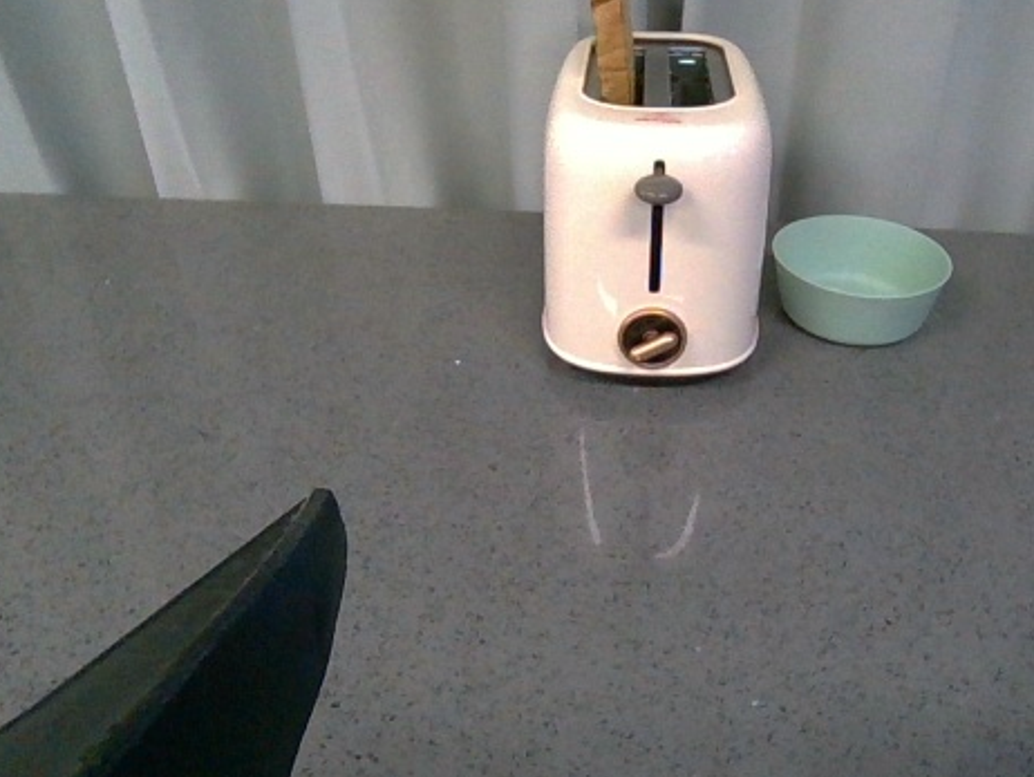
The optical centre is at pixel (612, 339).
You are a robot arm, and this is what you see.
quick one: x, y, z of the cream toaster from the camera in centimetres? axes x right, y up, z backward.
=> (2.1, 7.6, -44.9)
